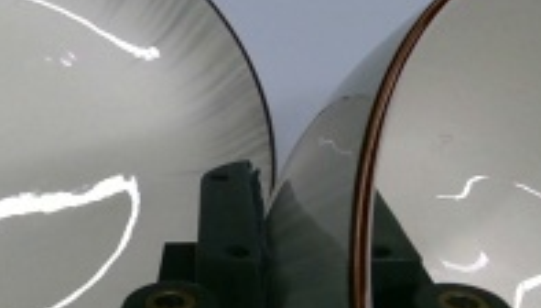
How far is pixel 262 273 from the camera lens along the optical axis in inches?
3.27

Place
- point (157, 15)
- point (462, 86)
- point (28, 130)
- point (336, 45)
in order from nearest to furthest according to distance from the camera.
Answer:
point (462, 86), point (28, 130), point (157, 15), point (336, 45)

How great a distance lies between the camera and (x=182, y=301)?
72 mm

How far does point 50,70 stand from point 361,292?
0.522 feet

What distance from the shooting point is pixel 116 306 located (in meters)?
0.17

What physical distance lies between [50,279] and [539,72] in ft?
0.45

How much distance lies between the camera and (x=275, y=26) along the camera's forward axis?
0.26 metres

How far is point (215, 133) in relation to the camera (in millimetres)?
201

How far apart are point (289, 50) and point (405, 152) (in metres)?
0.11

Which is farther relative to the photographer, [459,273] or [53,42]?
[53,42]

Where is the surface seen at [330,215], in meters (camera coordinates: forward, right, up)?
(0.081, 0.008, -0.008)

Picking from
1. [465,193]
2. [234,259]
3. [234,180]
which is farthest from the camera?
[465,193]

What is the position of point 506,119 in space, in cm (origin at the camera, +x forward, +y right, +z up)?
(15.3, 5.9, 0.8)

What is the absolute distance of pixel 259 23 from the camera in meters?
0.25

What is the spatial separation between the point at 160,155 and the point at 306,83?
74 millimetres

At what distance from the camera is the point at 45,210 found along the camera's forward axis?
17.5cm

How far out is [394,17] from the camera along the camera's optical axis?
0.949 ft

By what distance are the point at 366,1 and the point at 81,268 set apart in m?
0.19

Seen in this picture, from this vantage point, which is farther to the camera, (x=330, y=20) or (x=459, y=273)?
(x=330, y=20)

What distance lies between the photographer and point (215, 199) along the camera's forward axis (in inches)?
3.82

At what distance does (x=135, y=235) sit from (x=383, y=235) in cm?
11.3

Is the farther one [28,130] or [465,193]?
[28,130]

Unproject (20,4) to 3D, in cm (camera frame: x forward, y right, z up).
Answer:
(20.5, -8.6, 5.1)
